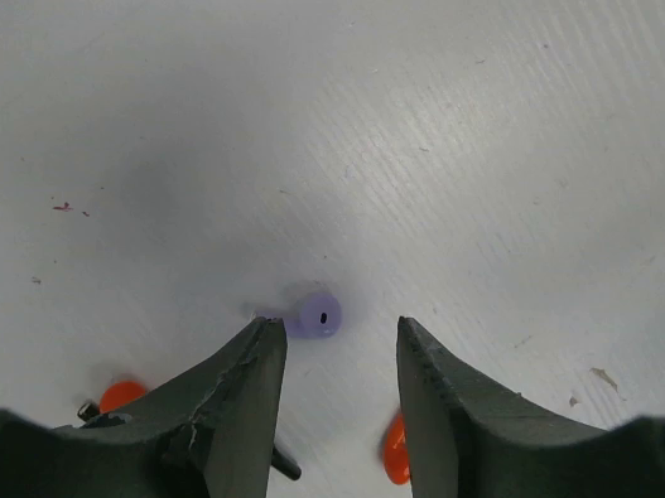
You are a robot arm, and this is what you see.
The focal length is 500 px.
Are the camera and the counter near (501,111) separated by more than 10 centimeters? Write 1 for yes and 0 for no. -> 1
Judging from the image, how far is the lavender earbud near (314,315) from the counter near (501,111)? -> ~9.8 centimeters
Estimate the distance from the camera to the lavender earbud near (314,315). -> ~17.9 centimeters
